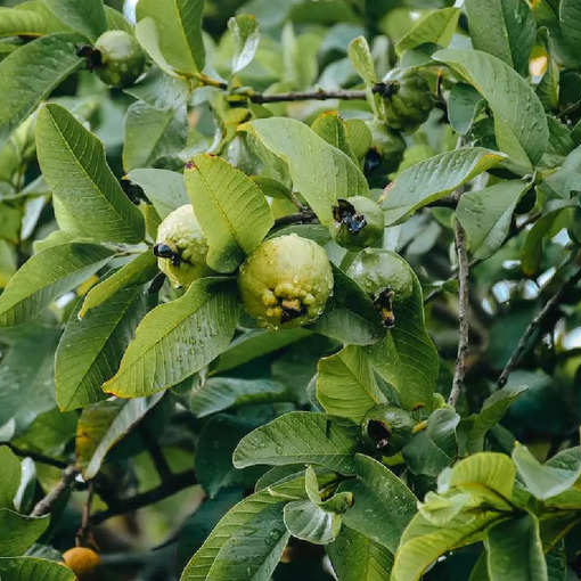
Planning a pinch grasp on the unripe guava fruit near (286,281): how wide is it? 5.4 centimeters.
